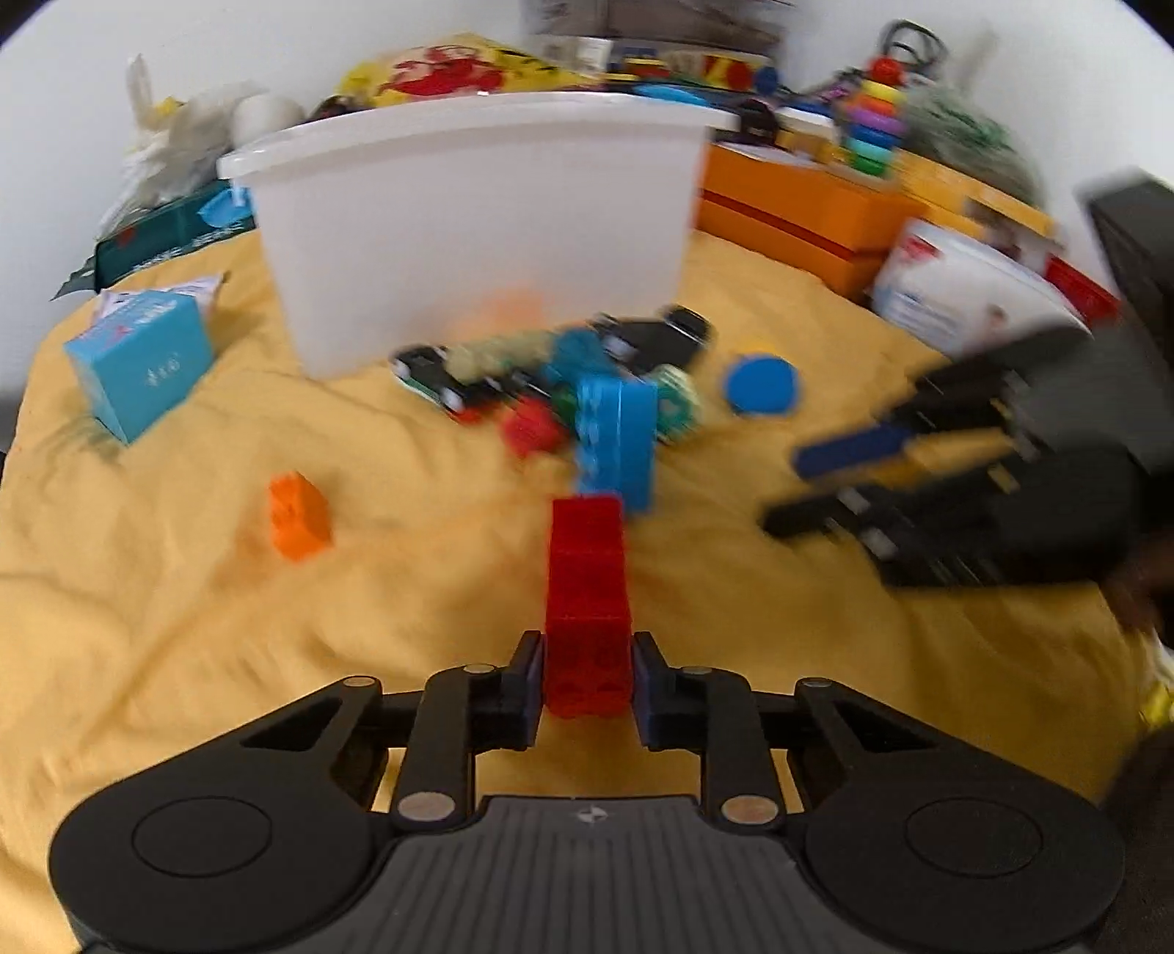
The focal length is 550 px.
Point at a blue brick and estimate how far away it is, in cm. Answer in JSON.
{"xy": [614, 439], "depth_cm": 17.6}
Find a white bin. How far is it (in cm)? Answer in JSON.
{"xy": [478, 227], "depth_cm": 23.7}
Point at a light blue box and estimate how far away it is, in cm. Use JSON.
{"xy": [139, 362], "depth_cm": 22.0}
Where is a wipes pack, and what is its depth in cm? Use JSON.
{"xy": [962, 293], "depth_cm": 27.8}
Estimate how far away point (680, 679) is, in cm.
10.3
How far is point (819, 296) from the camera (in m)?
0.337
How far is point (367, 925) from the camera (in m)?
0.039
